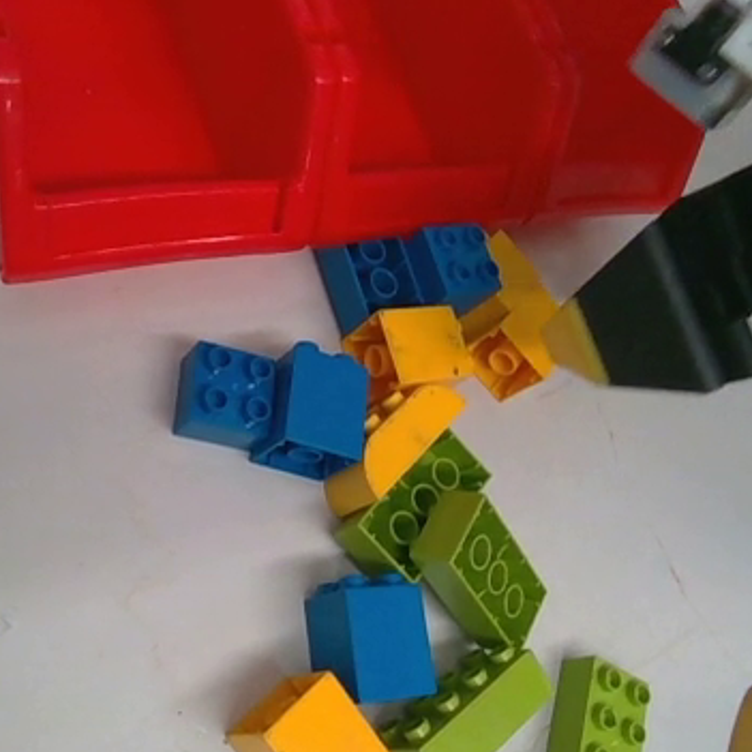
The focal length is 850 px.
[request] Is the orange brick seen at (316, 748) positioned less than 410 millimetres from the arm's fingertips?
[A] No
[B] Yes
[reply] B
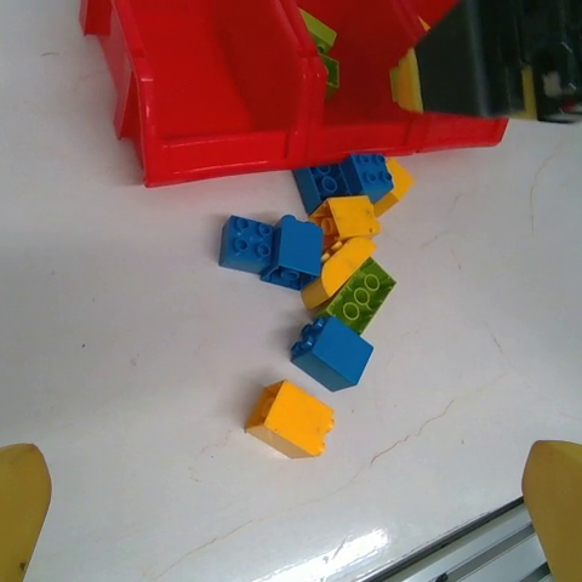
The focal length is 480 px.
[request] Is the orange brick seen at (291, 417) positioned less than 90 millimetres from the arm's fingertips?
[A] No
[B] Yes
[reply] A
